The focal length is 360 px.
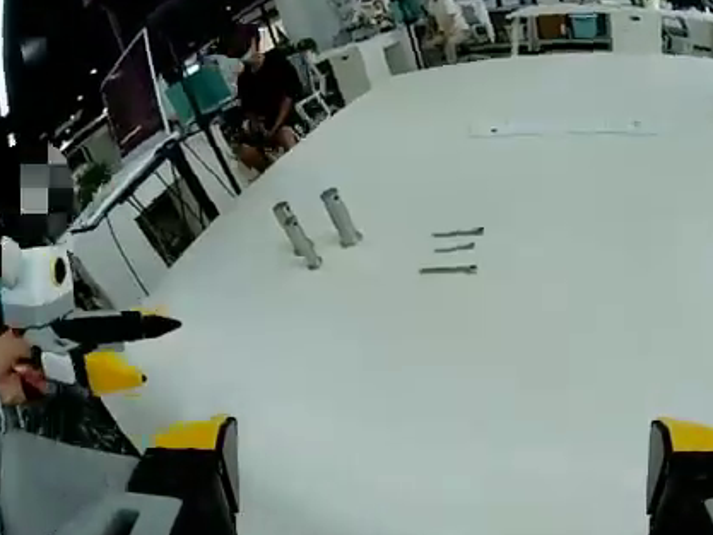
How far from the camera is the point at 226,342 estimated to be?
35.9cm

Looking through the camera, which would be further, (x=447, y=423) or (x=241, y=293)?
(x=241, y=293)

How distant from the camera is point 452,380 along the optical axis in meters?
0.242

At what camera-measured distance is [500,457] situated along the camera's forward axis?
0.617ft

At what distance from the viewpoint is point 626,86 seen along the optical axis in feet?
1.779

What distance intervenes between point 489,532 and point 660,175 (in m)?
0.427

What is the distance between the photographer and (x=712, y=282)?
195 mm

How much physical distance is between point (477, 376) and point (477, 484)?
0.079 meters

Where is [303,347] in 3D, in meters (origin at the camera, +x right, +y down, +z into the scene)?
(-0.049, 0.071, 0.318)

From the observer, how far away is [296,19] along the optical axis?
4753 mm

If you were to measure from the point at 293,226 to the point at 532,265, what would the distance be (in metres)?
0.257

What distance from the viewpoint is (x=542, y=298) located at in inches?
10.33

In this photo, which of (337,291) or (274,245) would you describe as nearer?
(337,291)

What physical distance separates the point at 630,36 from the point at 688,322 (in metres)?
2.833

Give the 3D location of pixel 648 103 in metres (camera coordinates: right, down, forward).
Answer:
(0.528, -0.316, 0.460)

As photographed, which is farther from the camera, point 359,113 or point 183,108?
point 183,108

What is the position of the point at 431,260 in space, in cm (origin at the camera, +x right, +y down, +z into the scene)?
(7.2, -0.7, 34.2)

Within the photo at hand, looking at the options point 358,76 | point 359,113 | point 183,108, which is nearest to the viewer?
point 359,113

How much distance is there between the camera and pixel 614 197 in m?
0.316

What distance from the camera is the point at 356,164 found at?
1.882 ft

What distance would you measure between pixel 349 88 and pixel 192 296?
11.227 ft

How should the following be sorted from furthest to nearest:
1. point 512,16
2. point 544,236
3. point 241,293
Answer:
point 512,16 > point 241,293 > point 544,236

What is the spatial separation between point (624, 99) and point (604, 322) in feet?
1.818
